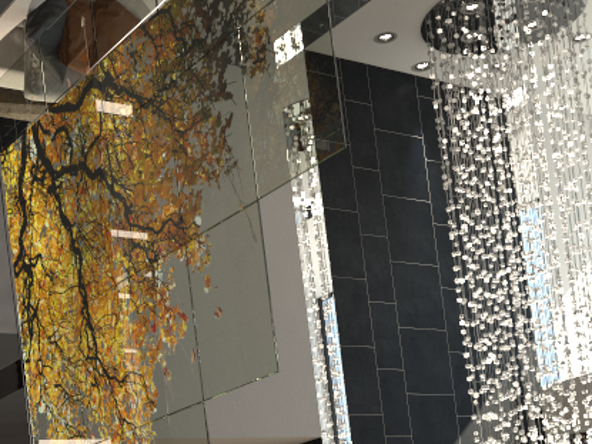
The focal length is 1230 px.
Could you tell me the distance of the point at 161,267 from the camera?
15.3 feet

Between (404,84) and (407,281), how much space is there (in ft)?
5.70

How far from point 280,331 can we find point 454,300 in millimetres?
1974

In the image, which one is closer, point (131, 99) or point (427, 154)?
point (131, 99)

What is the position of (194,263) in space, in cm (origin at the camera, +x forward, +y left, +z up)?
(448, 36, -14)

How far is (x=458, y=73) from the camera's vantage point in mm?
10489

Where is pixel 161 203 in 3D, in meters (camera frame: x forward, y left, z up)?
(4.69, 0.49, 0.06)

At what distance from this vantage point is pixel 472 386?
35.3ft

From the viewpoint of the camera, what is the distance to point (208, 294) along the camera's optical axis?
14.4ft

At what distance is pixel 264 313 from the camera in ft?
13.5

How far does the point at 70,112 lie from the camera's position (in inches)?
209

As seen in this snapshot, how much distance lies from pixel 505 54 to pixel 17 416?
7.64 m

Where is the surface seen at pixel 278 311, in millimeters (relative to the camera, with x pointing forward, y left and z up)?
(9710, 132, -674)

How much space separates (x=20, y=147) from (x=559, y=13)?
571 cm

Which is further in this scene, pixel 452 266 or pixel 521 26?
pixel 452 266

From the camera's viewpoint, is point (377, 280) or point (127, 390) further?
point (377, 280)

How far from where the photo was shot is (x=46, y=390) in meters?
5.35

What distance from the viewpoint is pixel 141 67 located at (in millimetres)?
4864

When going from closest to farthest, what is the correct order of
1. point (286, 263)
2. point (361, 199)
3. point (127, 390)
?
point (127, 390), point (286, 263), point (361, 199)

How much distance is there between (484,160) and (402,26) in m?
1.21

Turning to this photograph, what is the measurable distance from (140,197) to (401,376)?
5.82m

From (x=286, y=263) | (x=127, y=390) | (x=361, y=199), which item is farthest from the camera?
(x=361, y=199)

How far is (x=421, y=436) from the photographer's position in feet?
33.5
